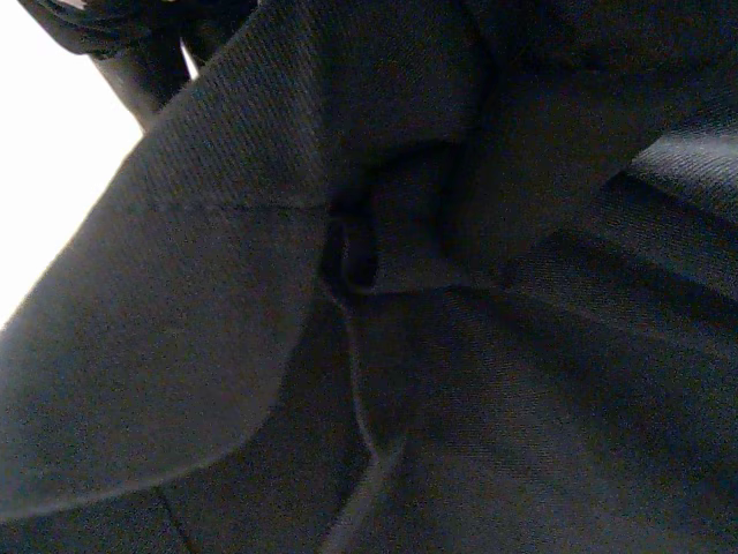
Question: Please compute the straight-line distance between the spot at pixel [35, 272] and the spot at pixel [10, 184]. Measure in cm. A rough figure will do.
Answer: 12 cm

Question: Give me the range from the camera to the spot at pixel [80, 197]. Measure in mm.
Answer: 577 mm

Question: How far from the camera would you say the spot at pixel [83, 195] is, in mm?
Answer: 577 mm

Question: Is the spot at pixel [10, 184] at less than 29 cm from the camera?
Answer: No

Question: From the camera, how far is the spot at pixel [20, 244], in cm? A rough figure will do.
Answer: 55 cm

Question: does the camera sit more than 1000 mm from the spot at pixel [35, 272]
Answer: No

